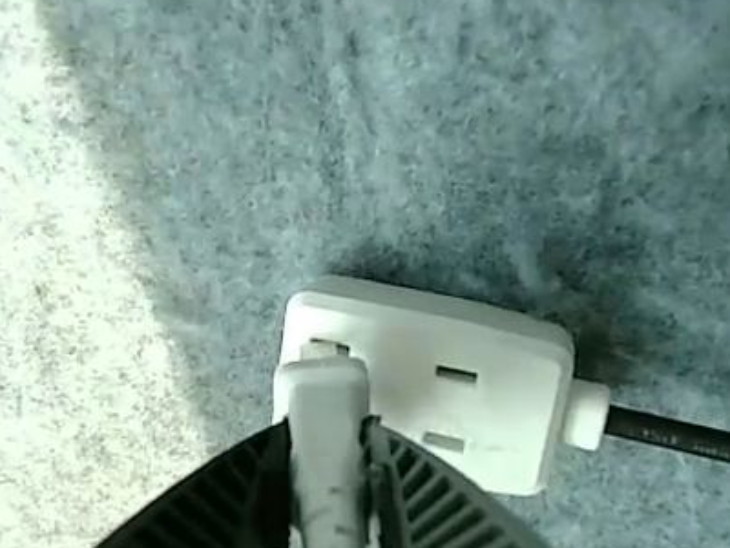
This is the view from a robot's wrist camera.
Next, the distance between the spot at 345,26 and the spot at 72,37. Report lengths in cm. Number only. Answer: 4.5
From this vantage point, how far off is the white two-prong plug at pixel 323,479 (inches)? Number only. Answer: 4.6
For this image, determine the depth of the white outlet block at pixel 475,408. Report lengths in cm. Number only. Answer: 15.0
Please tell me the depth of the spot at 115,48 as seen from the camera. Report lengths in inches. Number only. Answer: 5.4
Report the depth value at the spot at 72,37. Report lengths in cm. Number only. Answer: 13.8
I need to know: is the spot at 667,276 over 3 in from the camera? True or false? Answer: true
